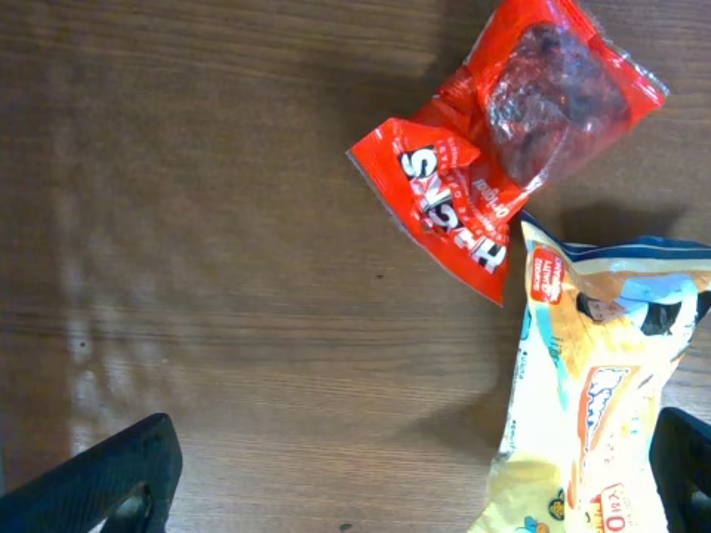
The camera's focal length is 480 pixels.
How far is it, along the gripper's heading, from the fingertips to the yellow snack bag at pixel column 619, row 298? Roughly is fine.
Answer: Approx. 14cm.
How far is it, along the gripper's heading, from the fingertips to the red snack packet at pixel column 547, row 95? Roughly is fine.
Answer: Approx. 19cm.
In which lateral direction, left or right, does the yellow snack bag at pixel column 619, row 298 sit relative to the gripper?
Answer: Confirmed: right.
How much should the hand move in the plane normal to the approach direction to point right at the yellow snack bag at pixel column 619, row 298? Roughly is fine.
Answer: Move the gripper 10cm to the right and 5cm down.
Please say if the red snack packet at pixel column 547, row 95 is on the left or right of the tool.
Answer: My answer: right.
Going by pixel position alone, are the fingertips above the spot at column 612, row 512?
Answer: Yes.
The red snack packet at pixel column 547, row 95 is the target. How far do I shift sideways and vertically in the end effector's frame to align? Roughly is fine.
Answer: Move 6cm to the right and 4cm up.
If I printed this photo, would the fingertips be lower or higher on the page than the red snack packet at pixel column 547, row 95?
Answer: The fingertips are lower in the photo.
